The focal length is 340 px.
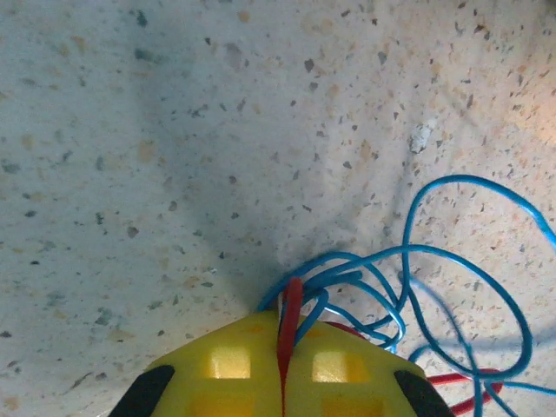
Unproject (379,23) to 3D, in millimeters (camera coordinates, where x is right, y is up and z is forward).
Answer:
(23, 42, 77)

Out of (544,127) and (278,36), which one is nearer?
(278,36)

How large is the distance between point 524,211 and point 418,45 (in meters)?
0.085

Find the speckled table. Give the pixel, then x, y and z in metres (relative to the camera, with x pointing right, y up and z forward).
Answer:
(174, 130), at (-0.020, 0.015, 0.066)

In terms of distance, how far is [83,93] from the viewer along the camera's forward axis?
0.058 m

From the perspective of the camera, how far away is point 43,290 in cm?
6.6

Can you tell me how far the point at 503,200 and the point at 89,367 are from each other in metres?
0.136

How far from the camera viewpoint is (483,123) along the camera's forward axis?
10.2 centimetres

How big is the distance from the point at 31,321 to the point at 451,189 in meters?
0.115

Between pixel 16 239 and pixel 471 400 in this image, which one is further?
pixel 471 400

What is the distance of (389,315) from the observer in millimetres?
112

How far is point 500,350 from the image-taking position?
15.9 centimetres

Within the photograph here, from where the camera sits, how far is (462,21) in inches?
3.39

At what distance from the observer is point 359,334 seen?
0.105m

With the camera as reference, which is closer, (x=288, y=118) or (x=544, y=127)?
(x=288, y=118)

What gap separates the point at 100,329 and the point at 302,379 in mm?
46

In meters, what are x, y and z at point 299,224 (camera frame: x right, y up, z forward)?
(0.005, -0.004, 0.086)

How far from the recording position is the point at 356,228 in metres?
0.095
